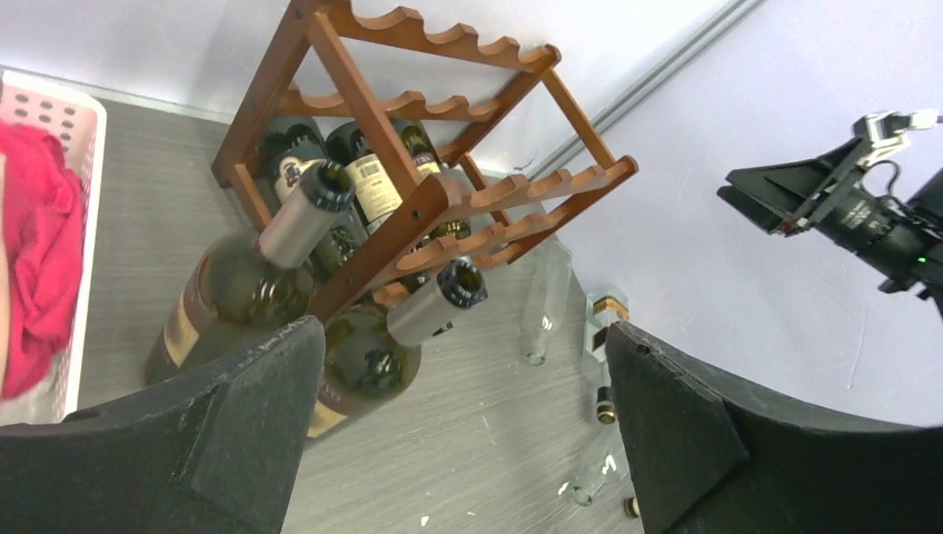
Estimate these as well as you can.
Compute the position of the bottle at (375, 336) relative to the camera in inches. Axis convention: x right, y up, z backward.
=> -2.5, -1.7, -12.7
